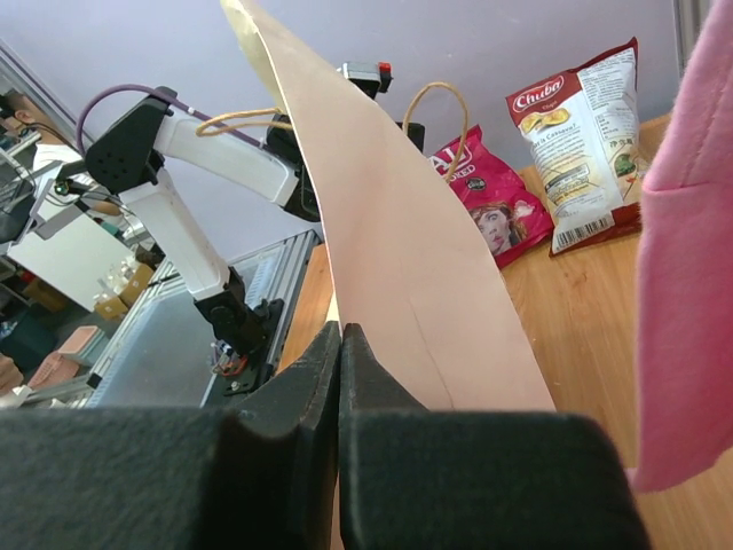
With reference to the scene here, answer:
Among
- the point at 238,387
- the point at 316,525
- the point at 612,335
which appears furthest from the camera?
the point at 238,387

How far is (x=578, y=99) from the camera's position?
22.82 inches

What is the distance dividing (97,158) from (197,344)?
466 millimetres

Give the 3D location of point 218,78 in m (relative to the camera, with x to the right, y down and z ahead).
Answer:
(-0.255, -0.341, 0.778)

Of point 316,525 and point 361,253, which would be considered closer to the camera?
point 316,525

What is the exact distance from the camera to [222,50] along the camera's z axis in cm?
74.5

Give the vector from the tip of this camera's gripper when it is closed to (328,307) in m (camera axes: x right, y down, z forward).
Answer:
(-0.054, 0.041, 0.621)

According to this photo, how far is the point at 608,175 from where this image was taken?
1.728 feet

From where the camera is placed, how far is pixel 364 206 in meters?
0.16

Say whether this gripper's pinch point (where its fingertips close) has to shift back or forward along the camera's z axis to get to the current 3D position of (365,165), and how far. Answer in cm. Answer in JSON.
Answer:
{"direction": "forward", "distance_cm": 2.2}

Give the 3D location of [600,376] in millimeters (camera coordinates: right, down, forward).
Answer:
(243, 106, 451)

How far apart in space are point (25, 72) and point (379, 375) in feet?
3.35

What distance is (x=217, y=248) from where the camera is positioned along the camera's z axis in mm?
1075

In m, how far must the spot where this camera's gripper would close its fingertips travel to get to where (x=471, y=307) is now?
0.07

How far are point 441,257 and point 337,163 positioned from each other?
0.198ft

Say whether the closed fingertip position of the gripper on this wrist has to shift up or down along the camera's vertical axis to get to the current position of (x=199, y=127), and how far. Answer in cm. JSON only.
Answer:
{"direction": "up", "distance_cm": 19.4}

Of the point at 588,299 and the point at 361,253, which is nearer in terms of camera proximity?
the point at 361,253

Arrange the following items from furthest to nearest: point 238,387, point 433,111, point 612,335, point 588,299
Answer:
point 433,111, point 238,387, point 588,299, point 612,335

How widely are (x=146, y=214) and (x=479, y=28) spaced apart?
0.57m

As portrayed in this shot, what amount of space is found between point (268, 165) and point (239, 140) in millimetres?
46

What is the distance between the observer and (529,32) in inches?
26.72

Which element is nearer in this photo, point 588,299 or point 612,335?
point 612,335

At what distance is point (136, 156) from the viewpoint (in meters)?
0.53

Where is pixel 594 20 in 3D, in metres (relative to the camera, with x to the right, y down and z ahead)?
(0.346, -0.376, 0.657)

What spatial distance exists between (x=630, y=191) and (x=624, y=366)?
0.687 feet

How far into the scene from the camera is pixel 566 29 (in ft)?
2.19

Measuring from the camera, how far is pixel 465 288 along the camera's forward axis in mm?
191
